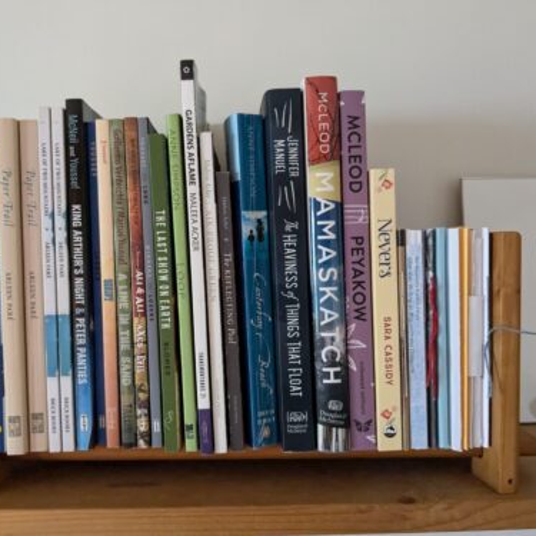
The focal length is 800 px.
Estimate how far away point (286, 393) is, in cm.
51.3
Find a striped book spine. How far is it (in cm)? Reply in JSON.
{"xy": [326, 265], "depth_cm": 50.9}
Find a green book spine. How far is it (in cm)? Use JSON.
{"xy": [183, 282], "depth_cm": 51.4}
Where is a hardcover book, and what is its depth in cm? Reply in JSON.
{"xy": [197, 243], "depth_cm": 51.1}
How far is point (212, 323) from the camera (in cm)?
51.5
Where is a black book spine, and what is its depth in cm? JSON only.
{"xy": [289, 266], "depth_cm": 51.2}
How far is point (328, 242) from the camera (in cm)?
50.8
